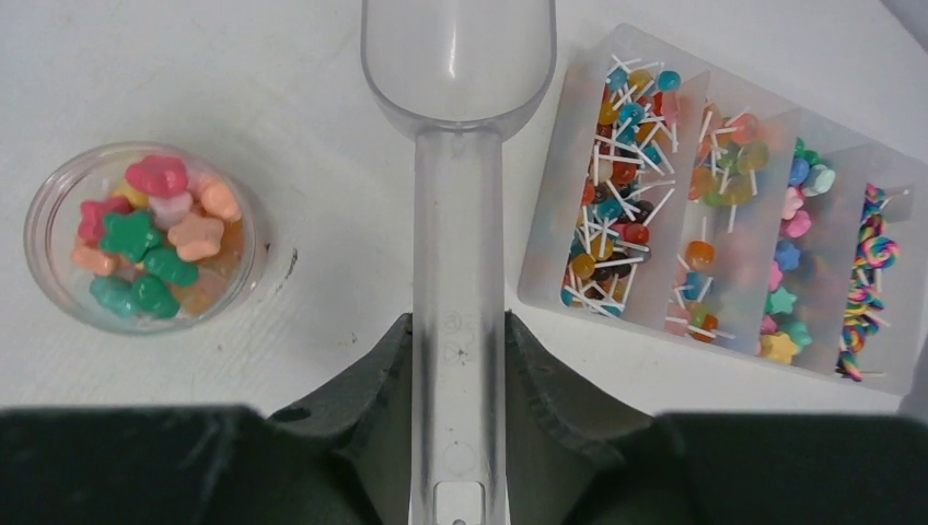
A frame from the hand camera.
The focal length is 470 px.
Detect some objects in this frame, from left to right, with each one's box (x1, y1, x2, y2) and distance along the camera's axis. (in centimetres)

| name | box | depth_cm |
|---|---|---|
| clear round container | [24, 142, 266, 335] | 19.2 |
| colorful star bead | [100, 210, 163, 262] | 20.4 |
| clear plastic divided box | [518, 24, 928, 395] | 30.2 |
| rainbow swirl lollipop | [835, 351, 862, 382] | 33.5 |
| rainbow swirl lollipop | [842, 325, 866, 354] | 34.9 |
| rainbow swirl lollipop | [845, 301, 868, 319] | 34.0 |
| rainbow swirl lollipop | [847, 282, 874, 304] | 33.9 |
| rainbow swirl lollipop | [858, 236, 900, 268] | 35.5 |
| rainbow swirl lollipop | [858, 213, 885, 243] | 36.6 |
| rainbow swirl lollipop | [865, 183, 886, 207] | 36.1 |

